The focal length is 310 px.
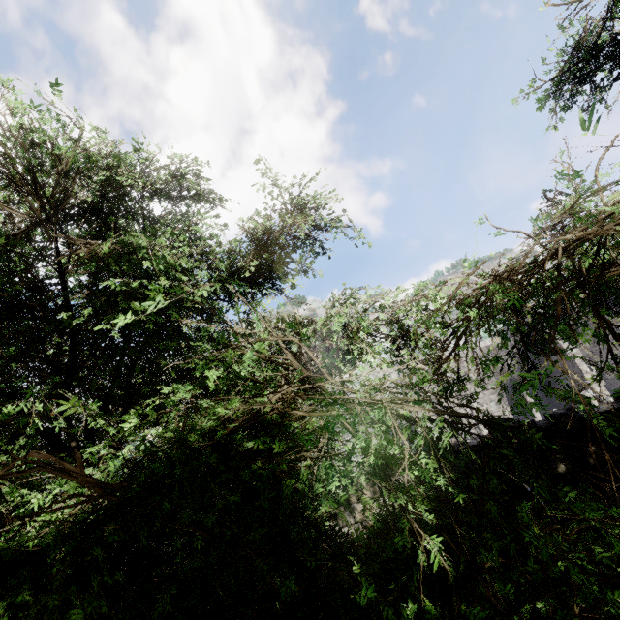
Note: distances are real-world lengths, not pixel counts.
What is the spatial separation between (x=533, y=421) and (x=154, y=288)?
25.4 feet

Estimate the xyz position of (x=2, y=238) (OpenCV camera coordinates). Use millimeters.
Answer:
(-2885, -668, 2908)

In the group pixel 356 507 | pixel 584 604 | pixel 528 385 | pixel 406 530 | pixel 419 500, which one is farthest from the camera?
pixel 356 507

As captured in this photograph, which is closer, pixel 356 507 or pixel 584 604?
pixel 584 604

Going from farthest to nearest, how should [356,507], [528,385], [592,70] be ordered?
[356,507]
[592,70]
[528,385]

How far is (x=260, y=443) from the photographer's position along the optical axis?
1.92 meters

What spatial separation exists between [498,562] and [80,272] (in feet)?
15.3

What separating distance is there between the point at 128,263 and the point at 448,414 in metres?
3.59

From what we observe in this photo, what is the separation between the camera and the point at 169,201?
6289 millimetres

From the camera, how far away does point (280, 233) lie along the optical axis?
17.6ft

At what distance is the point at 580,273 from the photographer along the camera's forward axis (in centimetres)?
208

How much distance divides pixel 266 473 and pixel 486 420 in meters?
1.42

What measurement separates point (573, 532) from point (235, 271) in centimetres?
513

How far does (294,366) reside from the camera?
2604mm

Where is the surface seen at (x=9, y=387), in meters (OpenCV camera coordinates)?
(-4.25, 1.10, 4.38)

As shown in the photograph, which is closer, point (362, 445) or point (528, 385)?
point (528, 385)

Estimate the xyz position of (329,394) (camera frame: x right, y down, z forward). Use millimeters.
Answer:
(169, 723, 2643)

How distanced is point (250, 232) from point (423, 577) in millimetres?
4578

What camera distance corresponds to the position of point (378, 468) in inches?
80.6

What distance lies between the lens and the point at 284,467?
202 cm

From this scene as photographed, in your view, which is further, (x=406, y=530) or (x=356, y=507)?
(x=356, y=507)

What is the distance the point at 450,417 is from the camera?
2.13 m

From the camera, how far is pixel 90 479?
4.47ft
